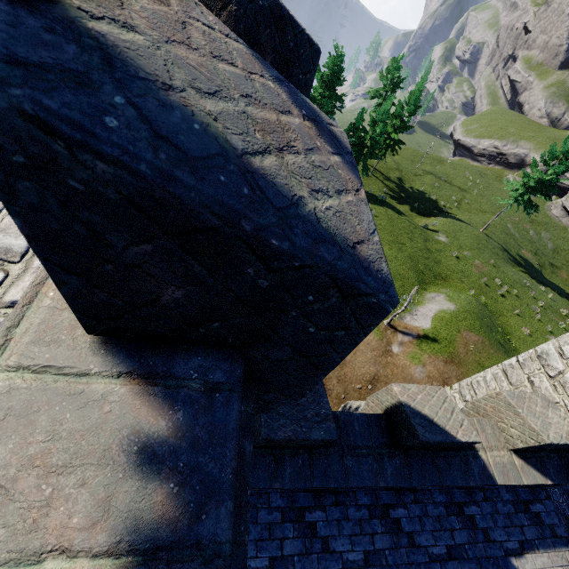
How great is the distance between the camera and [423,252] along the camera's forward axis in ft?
103

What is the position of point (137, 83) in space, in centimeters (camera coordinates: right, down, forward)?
(-38, -52, 74)

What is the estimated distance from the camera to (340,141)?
1668 millimetres

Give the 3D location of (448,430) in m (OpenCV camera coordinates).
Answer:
(3.20, 2.86, 5.55)

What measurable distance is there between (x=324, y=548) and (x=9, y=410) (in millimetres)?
7527

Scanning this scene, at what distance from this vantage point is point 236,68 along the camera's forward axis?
4.01 ft

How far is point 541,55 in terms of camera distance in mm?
63906

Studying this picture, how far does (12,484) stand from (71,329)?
535 mm

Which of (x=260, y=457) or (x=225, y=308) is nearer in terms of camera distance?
(x=225, y=308)

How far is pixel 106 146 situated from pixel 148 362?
88cm

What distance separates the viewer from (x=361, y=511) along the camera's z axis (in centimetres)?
664

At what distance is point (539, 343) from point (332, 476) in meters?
31.0

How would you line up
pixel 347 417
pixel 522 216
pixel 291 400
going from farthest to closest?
pixel 522 216 > pixel 347 417 > pixel 291 400

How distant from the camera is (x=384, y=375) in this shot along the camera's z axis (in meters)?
20.1

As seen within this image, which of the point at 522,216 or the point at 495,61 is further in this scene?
the point at 495,61

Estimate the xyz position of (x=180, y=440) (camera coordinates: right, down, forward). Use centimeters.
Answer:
(-38, 58, 105)

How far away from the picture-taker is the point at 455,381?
19922mm

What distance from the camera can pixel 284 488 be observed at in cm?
570

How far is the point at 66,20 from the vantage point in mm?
689

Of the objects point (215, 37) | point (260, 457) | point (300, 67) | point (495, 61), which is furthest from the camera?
point (495, 61)

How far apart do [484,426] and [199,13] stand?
29.1 feet

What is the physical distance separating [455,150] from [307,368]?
8359 centimetres

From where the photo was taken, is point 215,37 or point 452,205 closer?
point 215,37
